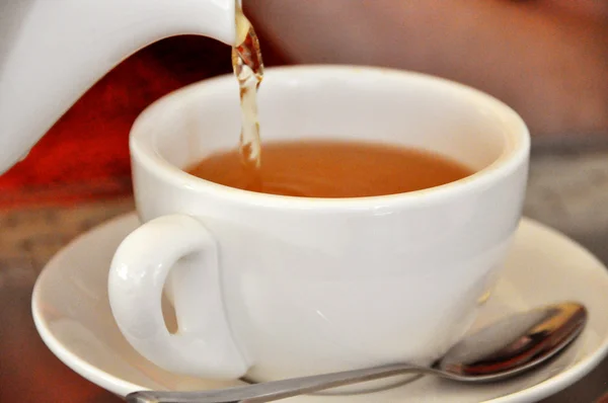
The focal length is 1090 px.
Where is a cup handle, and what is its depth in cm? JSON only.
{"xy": [196, 288], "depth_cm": 24.0}
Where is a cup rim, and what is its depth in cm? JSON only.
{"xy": [373, 202], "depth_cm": 23.0}
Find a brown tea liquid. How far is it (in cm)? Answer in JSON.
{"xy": [332, 170], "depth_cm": 30.7}
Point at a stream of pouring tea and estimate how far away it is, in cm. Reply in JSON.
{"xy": [248, 95], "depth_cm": 28.7}
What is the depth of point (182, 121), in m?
0.288
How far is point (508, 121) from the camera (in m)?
0.277
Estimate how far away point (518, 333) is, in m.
0.275
